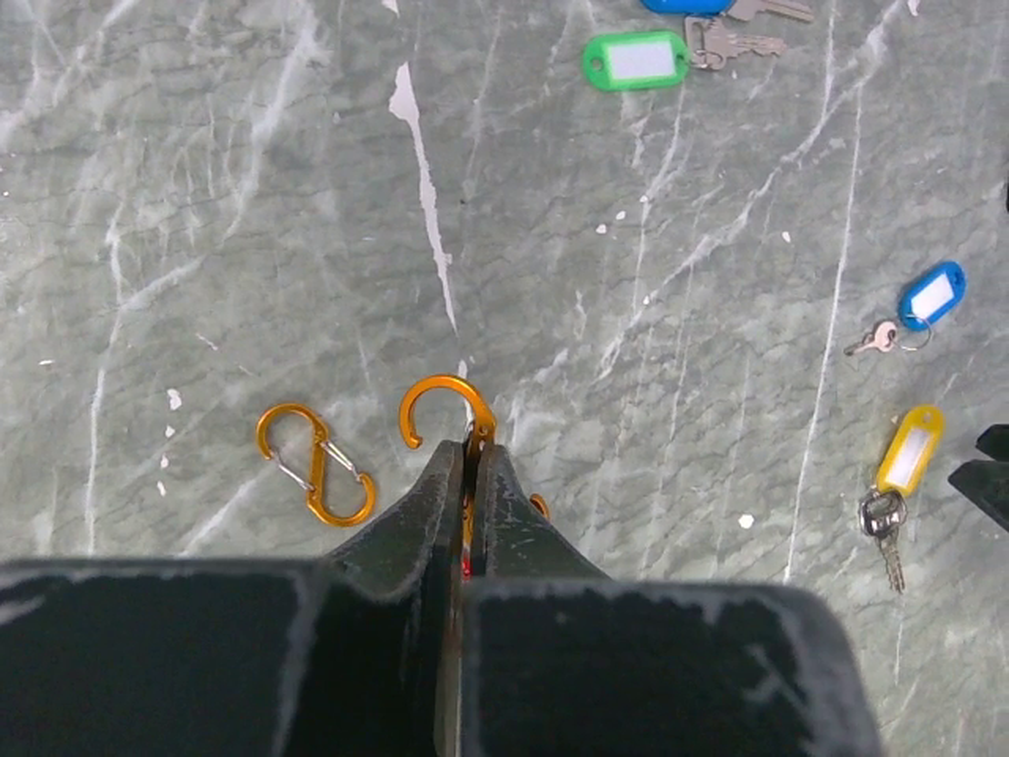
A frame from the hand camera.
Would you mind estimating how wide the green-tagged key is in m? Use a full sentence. Measured across, the green-tagged key comes to 0.023 m.
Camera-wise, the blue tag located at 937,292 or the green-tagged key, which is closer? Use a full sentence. Looking at the blue tag located at 937,292 and the green-tagged key, what sits nearer the lens is the green-tagged key.
